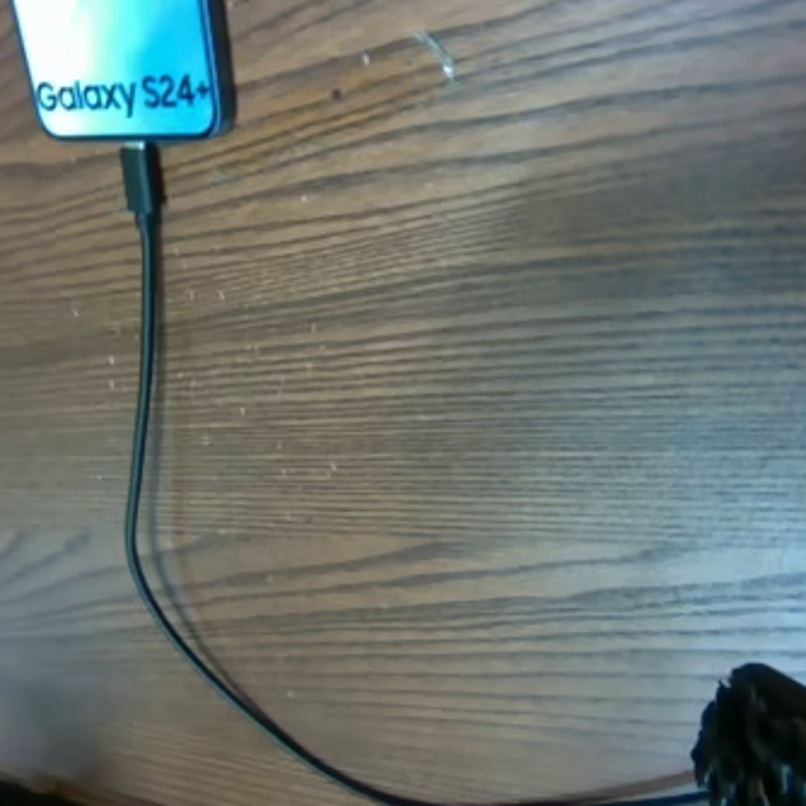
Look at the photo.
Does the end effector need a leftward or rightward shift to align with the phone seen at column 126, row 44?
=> left
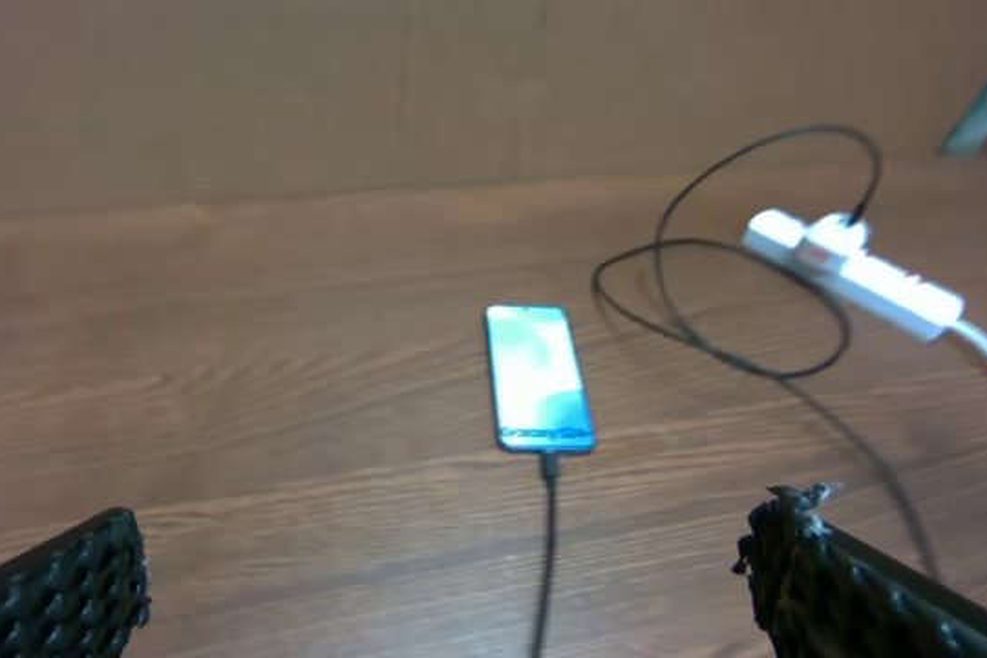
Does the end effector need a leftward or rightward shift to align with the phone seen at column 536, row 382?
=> right
